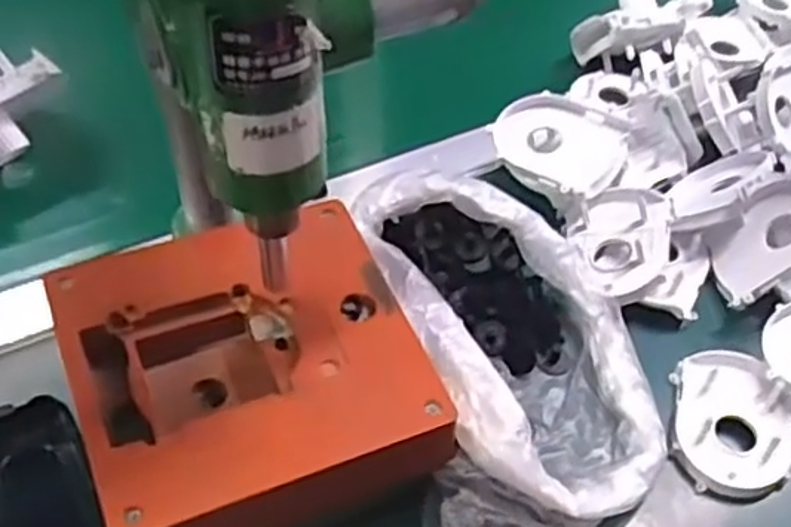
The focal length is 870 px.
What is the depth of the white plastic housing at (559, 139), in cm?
57.2
